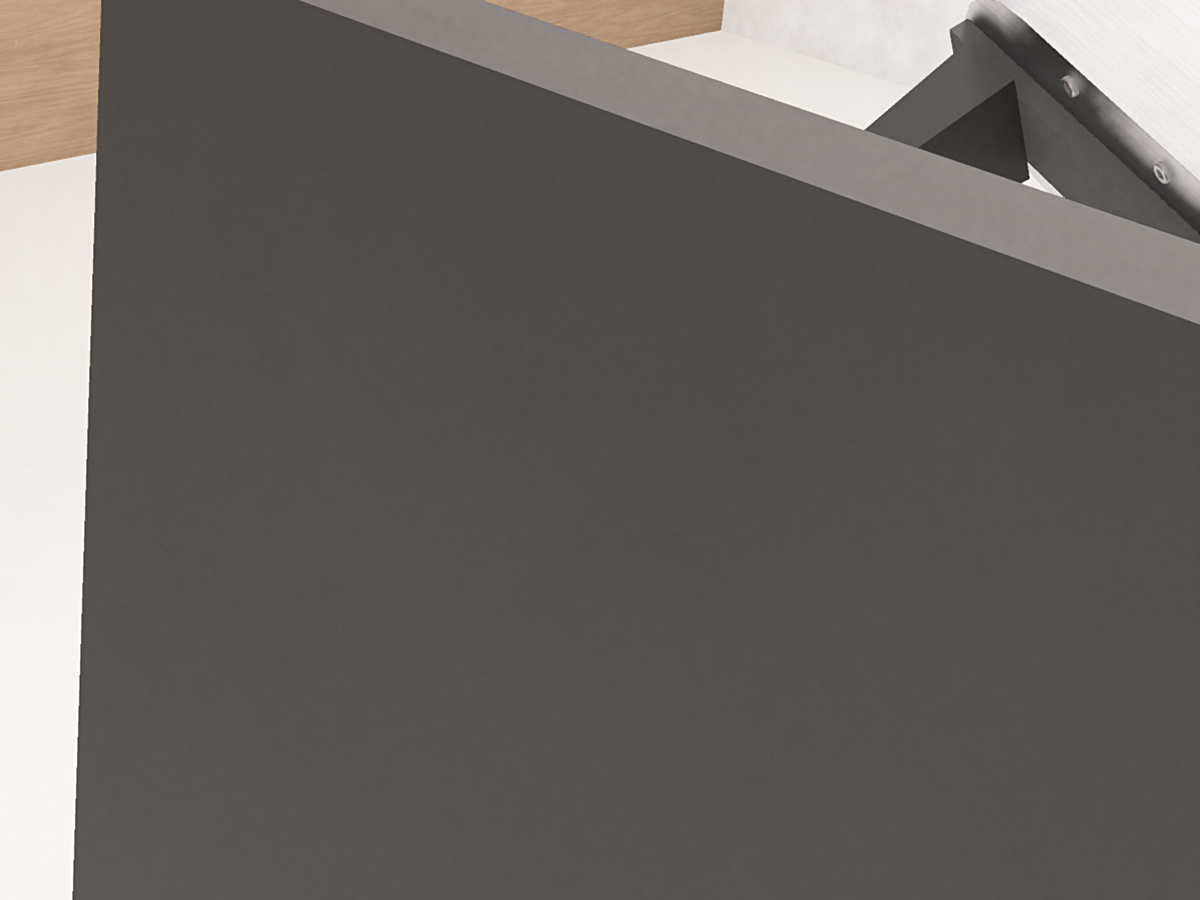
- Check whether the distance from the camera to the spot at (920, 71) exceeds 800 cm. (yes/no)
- No
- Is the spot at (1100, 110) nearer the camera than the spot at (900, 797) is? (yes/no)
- No
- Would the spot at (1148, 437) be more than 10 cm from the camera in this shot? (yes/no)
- Yes
